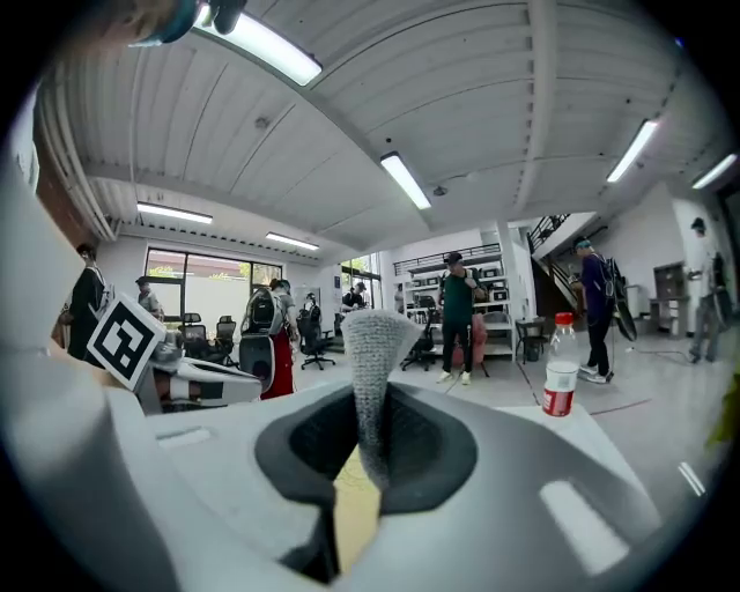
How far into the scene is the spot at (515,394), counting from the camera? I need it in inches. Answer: Roughly 57.4 inches from the viewpoint.
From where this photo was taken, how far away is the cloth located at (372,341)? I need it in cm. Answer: The cloth located at (372,341) sits about 9.2 centimeters away.
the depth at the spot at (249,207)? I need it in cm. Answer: Close to 217.7 centimeters.
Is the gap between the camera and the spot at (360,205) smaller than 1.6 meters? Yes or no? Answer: no
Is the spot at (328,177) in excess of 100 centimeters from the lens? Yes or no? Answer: yes
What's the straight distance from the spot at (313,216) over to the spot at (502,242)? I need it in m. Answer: Looks like 3.671 meters.
